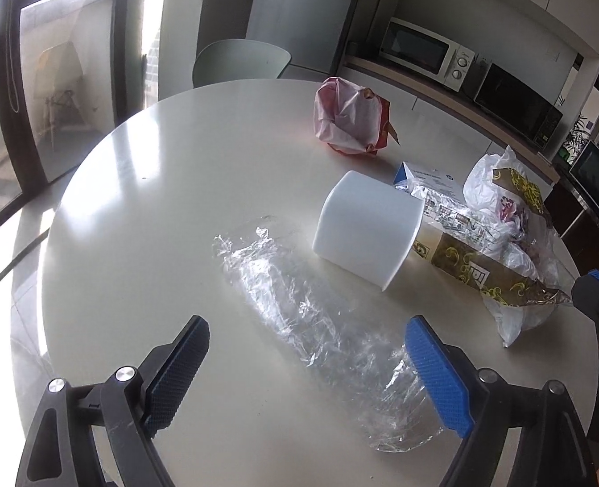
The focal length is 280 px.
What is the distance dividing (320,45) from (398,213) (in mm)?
1223

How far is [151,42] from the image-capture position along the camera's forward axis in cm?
117.4

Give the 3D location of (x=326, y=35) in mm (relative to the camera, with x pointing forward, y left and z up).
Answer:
(966, -114, 930)

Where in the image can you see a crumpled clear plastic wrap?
(320, 332)

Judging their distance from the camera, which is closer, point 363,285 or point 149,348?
point 149,348

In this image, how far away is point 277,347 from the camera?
148 mm

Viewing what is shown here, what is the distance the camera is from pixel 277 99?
41.5cm

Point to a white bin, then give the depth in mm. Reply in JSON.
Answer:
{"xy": [365, 233], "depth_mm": 167}

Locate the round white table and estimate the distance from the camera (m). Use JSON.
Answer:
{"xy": [178, 166], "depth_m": 0.243}

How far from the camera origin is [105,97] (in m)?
1.263

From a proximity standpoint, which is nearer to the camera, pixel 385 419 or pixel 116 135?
pixel 385 419

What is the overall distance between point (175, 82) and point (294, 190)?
1.552 m

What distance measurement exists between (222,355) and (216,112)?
1.071ft

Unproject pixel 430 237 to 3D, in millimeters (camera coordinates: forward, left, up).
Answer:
(200, -103, 5)

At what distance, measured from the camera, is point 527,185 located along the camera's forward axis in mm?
166

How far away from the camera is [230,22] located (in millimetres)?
1041

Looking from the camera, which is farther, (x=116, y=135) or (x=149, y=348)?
(x=116, y=135)

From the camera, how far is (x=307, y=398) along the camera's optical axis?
0.130m

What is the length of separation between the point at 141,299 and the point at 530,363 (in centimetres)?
31.5

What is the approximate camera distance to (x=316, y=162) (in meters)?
0.295
